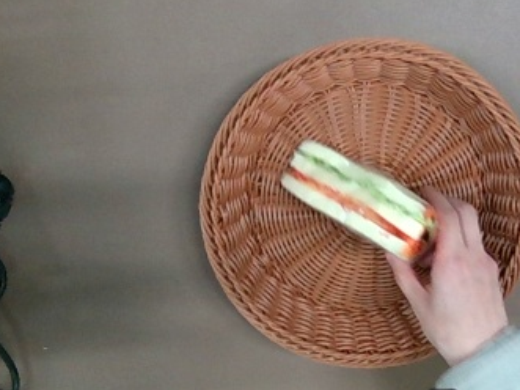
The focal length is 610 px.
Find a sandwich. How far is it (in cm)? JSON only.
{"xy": [377, 208], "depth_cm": 47.6}
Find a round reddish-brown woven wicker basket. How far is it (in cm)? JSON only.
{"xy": [406, 109], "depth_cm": 54.8}
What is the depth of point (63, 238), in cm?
58.0
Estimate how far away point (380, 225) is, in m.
0.470
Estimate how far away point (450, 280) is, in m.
0.476
